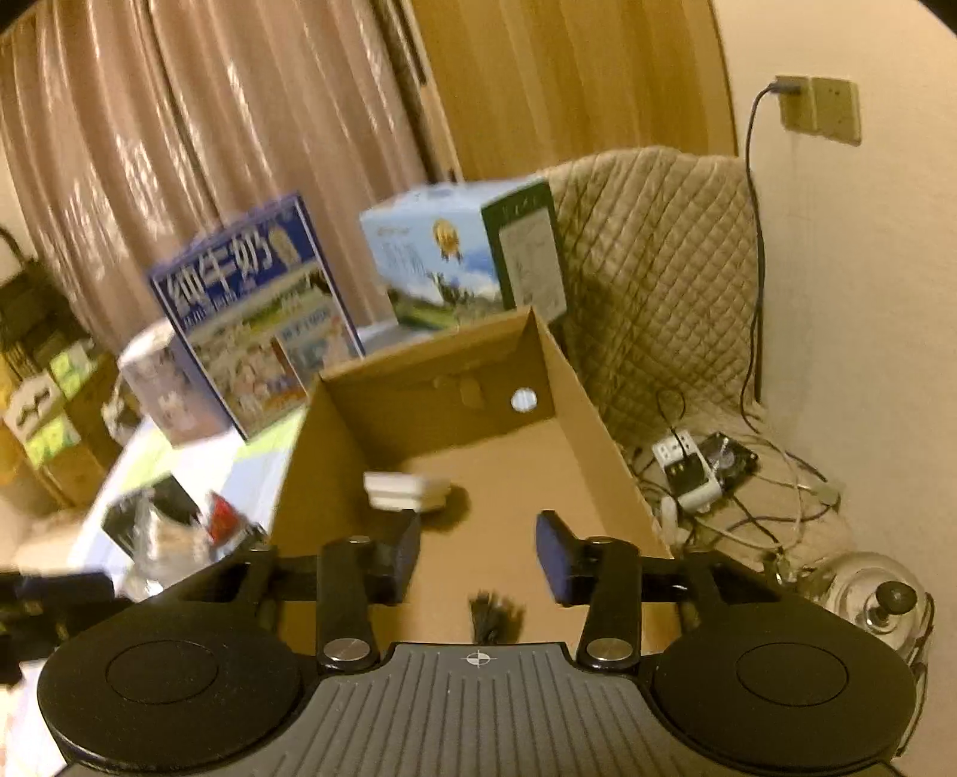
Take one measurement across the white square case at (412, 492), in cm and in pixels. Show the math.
Real size ≈ 7.1 cm
Edge pixels: (365, 489), (446, 495)
Apparent size = √((446 − 365)² + (495 − 489)²) = 81 px
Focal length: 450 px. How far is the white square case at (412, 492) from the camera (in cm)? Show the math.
Distance = focal length × real size ÷ apparent size = 450 × 7.1 ÷ 81 = 39.4 cm
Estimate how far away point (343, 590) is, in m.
0.073
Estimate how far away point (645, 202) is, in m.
0.622
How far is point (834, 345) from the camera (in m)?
0.542
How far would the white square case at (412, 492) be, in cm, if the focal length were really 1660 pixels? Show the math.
Distance = focal length × real size ÷ apparent size = 1660 × 7.1 ÷ 81 = 145.5 cm
